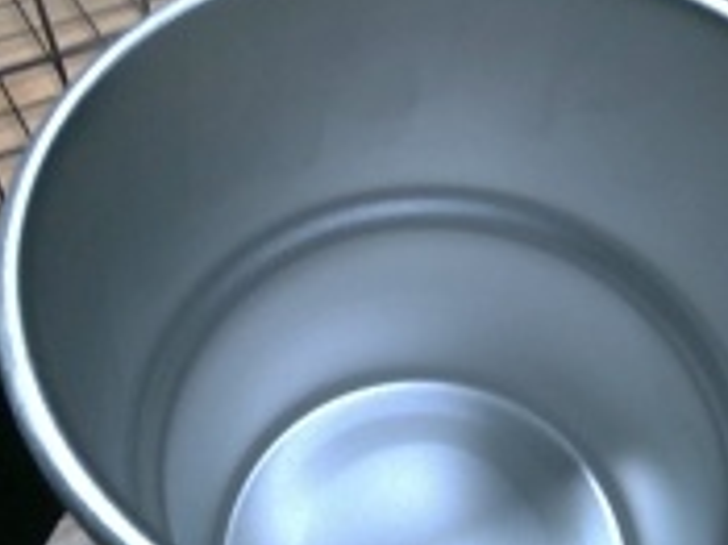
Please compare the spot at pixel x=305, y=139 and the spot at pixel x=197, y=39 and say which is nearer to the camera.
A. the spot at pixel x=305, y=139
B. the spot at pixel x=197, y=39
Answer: B
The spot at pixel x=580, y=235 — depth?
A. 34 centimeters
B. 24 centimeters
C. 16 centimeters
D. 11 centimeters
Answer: D
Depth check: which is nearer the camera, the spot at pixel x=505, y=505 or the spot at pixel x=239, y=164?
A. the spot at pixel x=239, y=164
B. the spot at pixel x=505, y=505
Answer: A
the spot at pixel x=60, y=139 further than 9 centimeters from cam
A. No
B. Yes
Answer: A
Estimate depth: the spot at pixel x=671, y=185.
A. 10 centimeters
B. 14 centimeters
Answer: A
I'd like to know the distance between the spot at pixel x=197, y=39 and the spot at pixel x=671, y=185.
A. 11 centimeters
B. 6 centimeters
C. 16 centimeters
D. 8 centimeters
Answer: B
